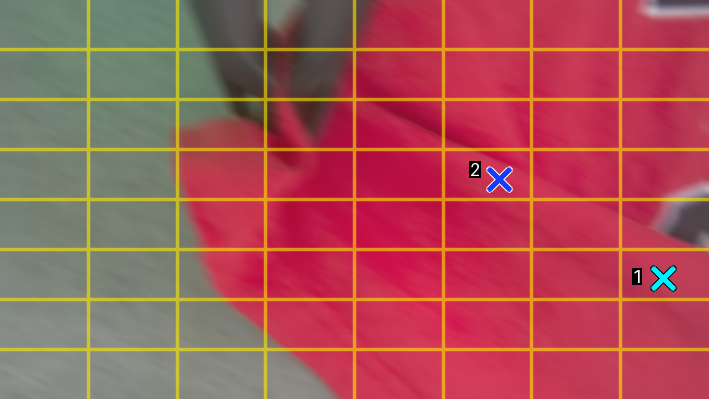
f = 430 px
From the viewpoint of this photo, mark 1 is 14.2 cm away.
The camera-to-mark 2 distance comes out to 13.0 cm.
